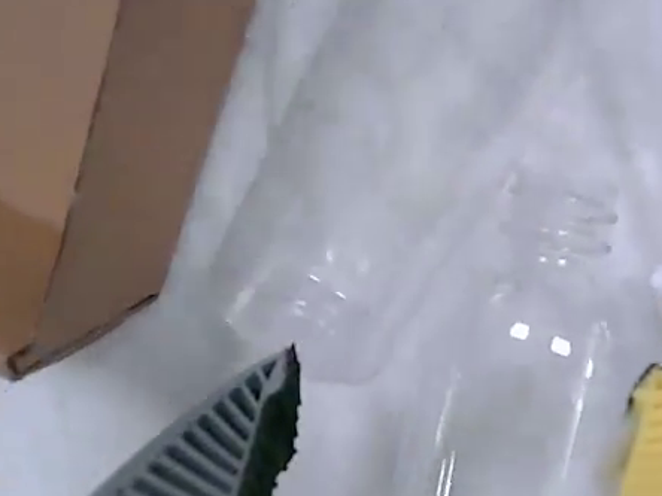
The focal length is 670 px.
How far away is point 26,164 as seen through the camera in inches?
6.82

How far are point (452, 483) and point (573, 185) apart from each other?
0.078 m

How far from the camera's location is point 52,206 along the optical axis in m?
0.174

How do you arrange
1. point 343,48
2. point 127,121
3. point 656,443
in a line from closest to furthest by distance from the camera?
point 656,443, point 127,121, point 343,48

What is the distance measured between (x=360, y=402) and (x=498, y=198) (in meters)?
0.061

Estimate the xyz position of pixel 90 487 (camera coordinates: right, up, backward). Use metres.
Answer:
(-0.069, -0.069, -0.194)

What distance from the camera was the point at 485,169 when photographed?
147 millimetres

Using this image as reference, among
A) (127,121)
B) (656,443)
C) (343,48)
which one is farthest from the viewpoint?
(343,48)

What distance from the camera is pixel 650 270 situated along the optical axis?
14.1 centimetres

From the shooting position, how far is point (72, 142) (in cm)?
16.9

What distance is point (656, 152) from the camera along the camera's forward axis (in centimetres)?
13.7

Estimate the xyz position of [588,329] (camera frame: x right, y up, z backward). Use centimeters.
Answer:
(5.7, -1.8, -14.8)

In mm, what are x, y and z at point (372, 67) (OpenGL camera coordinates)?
(9, 40, -149)

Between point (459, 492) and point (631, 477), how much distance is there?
8.0 cm

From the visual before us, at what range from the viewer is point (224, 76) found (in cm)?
15.4

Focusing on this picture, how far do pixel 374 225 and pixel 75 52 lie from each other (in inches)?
3.23

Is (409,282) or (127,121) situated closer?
(127,121)

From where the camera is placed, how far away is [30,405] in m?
0.193

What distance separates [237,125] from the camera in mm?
160

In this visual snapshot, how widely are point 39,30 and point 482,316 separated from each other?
0.409ft

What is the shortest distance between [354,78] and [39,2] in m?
0.077

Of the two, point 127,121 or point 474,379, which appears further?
point 474,379
